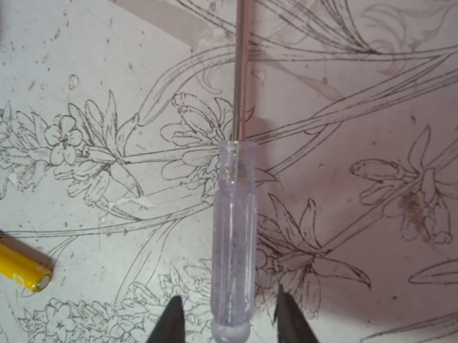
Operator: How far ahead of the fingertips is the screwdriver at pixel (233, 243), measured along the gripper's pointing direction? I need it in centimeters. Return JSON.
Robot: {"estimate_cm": 3}
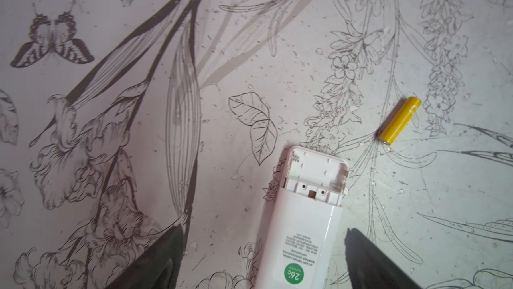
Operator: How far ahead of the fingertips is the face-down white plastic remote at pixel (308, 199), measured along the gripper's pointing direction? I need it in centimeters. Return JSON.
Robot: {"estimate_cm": 6}
